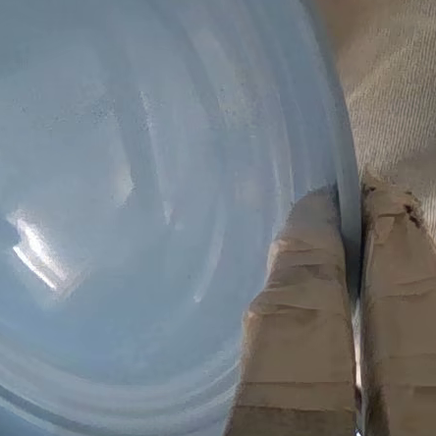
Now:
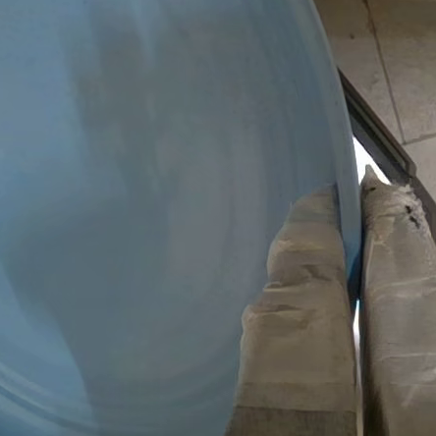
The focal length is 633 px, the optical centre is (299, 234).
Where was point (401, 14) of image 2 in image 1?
hidden
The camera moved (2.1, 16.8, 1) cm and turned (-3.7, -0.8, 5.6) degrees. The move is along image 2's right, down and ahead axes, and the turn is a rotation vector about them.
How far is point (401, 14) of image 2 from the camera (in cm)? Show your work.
Match in image 1: hidden, so can't triangulate
Depth ≈ 64.5 cm
